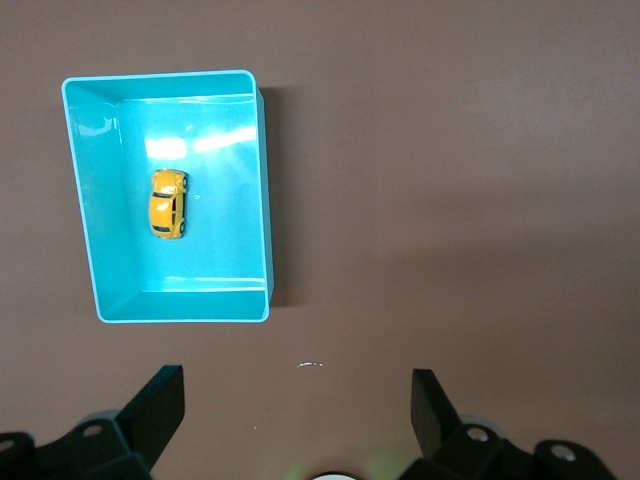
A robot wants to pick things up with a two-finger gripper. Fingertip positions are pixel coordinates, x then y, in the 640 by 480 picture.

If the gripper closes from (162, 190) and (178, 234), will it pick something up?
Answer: No

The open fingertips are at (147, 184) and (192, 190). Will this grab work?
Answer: Yes

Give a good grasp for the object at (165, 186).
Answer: [[147, 208], [192, 217]]

